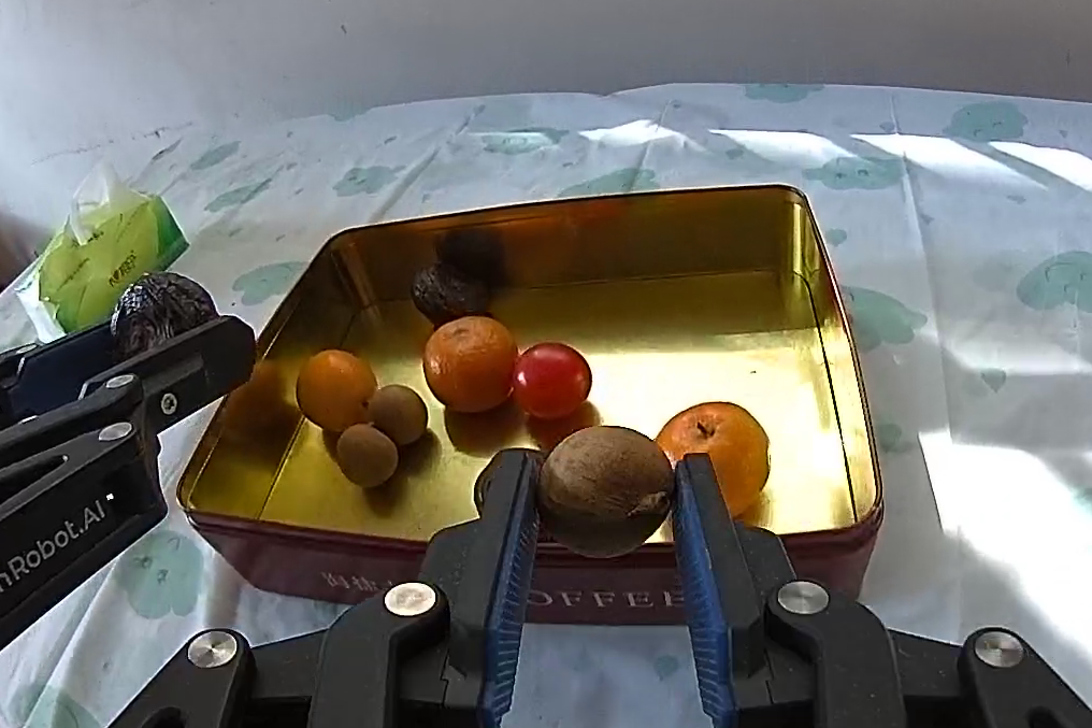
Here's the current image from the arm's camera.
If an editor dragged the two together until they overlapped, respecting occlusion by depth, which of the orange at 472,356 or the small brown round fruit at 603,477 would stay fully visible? The small brown round fruit
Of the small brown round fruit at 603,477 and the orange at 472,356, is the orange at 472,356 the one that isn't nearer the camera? Yes
